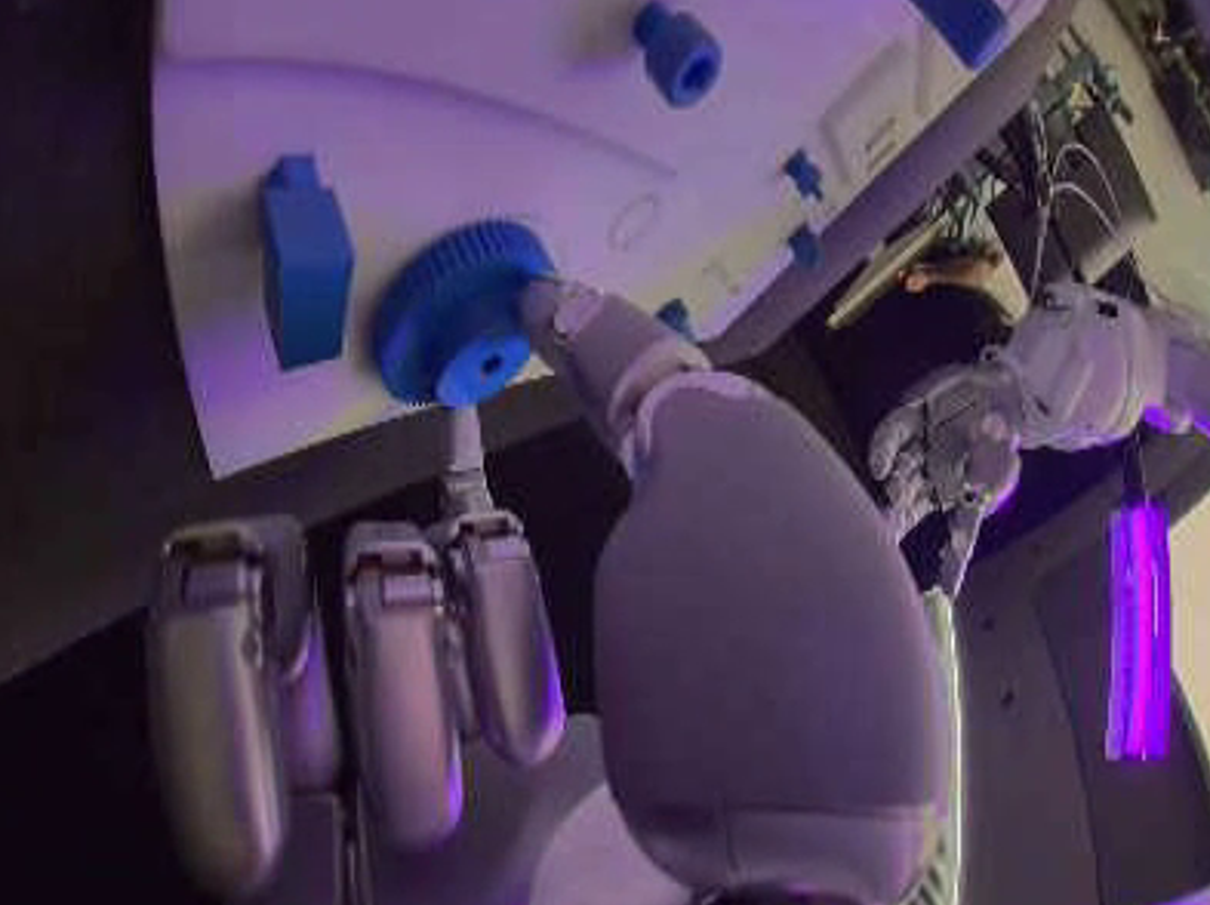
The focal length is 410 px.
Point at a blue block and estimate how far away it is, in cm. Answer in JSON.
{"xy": [306, 257], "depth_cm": 5.0}
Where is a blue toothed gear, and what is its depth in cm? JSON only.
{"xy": [457, 312], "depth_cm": 10.5}
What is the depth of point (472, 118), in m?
0.073
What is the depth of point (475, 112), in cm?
7.2
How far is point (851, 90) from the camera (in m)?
0.125
